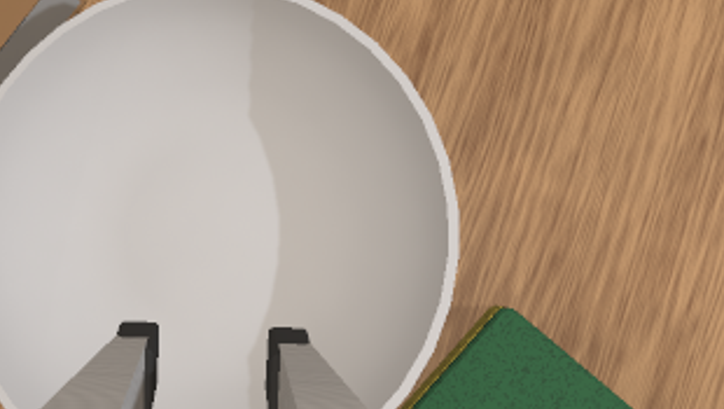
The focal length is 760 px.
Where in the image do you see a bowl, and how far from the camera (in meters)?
[204,218], 0.267 meters

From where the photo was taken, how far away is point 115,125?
0.872 ft

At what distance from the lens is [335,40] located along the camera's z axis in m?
0.24

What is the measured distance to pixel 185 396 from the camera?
10.02 inches

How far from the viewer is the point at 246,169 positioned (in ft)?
0.88

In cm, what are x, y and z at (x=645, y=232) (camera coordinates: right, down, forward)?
(9.0, 0.9, 26.7)

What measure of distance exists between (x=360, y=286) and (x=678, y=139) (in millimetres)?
114

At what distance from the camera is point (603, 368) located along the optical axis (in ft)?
0.86

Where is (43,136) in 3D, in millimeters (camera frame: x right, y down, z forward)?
(-112, -24, 255)

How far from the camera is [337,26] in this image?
23.8 cm

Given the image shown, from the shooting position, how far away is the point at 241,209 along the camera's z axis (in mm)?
267

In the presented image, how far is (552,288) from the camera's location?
0.872ft
